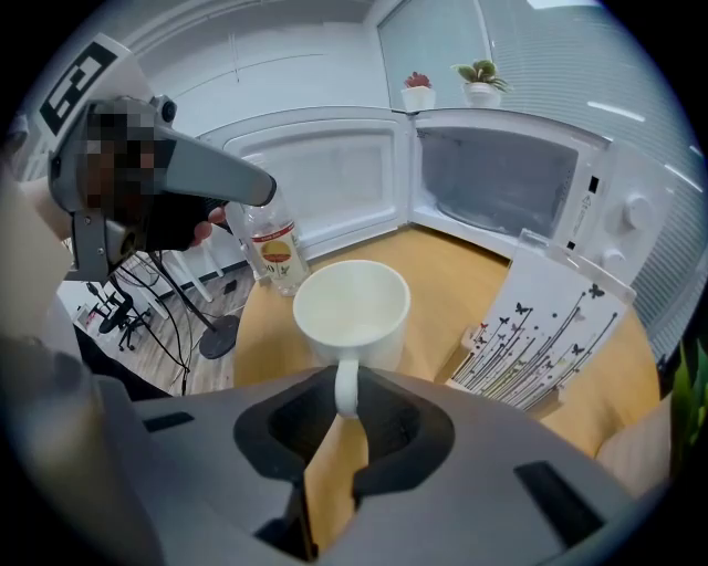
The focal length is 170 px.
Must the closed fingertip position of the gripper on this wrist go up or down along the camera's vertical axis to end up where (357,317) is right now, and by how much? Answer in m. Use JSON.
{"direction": "up", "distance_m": 0.023}

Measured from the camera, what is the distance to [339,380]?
10.1 cm

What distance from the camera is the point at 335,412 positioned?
99 mm

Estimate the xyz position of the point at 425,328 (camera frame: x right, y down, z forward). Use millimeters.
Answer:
(91, 55, 191)

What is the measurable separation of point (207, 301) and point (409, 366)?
2079mm

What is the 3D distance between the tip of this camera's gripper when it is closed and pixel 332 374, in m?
0.010

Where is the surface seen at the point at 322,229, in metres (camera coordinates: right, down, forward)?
(-0.054, -0.101, 0.298)

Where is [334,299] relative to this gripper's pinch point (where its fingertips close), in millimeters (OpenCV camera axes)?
(-8, -40, 36)

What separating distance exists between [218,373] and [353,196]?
4.447 ft

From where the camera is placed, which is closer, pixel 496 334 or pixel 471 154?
pixel 496 334

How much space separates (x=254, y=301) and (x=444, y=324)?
294 millimetres

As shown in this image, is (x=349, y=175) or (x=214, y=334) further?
(x=214, y=334)

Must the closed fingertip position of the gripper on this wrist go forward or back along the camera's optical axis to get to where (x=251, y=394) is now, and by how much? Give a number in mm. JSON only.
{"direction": "back", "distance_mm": 43}

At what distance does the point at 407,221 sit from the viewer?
1.229 feet

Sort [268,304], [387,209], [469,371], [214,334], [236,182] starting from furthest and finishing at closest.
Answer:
[214,334]
[387,209]
[268,304]
[469,371]
[236,182]

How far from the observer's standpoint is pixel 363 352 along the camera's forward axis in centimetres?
10.7

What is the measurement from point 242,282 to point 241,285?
0.181 feet

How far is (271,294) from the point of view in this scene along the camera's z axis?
0.890ft

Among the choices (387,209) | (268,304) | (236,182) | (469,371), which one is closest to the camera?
(236,182)

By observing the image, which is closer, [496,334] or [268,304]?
[496,334]

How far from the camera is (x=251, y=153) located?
0.576 feet

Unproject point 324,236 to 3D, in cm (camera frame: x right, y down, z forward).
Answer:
(-5.0, -8.9, 29.9)

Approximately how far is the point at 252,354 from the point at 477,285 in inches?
13.43

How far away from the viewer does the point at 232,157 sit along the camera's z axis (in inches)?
2.88

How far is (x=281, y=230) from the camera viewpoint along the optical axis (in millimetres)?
197

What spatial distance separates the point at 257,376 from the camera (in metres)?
0.166

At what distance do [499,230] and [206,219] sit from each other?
1.407 ft
